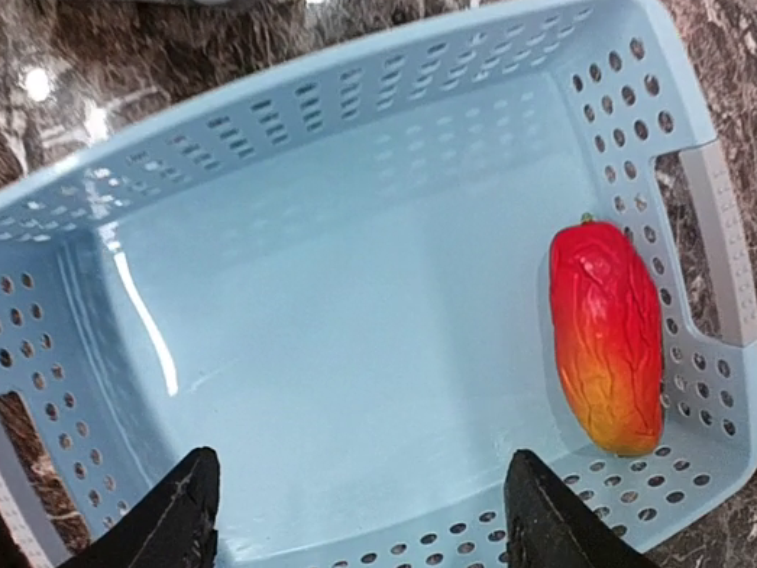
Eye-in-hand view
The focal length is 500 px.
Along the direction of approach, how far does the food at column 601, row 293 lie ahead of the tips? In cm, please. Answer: 9.4cm
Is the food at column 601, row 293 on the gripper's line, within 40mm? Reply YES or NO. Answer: NO
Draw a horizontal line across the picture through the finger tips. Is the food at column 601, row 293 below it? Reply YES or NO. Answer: NO
